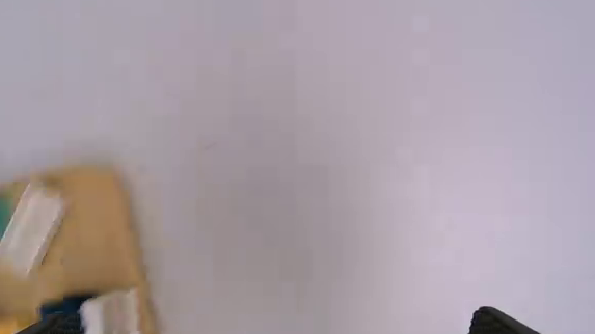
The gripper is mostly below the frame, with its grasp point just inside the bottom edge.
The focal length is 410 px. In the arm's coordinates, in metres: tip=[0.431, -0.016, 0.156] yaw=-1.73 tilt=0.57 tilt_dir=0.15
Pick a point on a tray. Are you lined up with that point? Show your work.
Tray: at (96, 222)
Where the gripper would land: (324, 259)
Offset right in the picture ≈ -0.166 m
Offset up in the picture ≈ 0.025 m
Picture right, in the arm's axes = (cos(yaw), sin(yaw)) = (cos(-1.73), sin(-1.73)) = (-0.159, -0.987)
Picture up, in the arm's axes = (-sin(yaw), cos(yaw)) = (0.987, -0.159)
Move = offset right · picture right + offset up · picture up = -0.166 · (-0.159, -0.987) + 0.025 · (0.987, -0.159) = (0.051, 0.160) m
New position = tip + move = (0.431, -0.016) + (0.051, 0.160) = (0.482, 0.144) m
Length of the move = √(0.051² + 0.160²) = 0.168 m
Lined up (within 0.02 m)? 0.168 ≥ 0.02, so no
